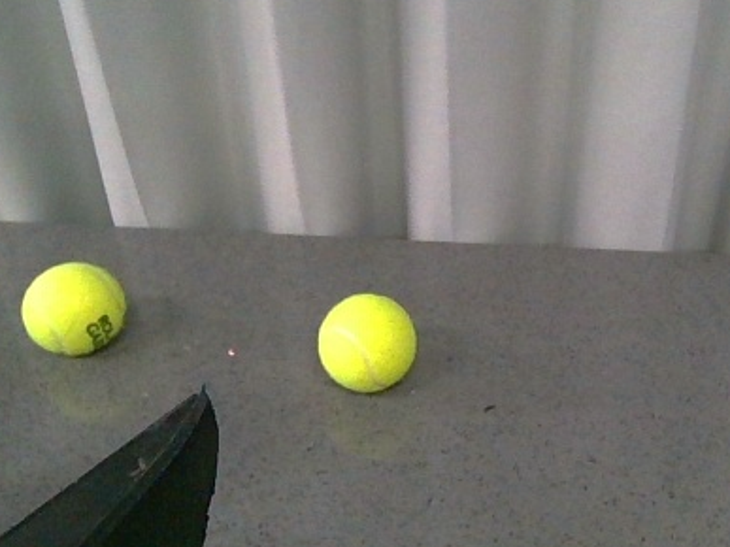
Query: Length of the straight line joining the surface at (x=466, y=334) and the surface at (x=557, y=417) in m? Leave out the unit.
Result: 0.112
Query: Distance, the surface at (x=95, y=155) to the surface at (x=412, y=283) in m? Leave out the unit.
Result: 0.329
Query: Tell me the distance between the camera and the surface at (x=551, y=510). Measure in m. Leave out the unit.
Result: 0.429
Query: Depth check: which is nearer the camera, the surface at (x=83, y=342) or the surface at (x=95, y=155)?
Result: surface at (x=83, y=342)
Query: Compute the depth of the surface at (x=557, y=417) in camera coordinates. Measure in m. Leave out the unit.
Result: 0.496
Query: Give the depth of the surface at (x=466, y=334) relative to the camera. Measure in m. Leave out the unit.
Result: 0.584
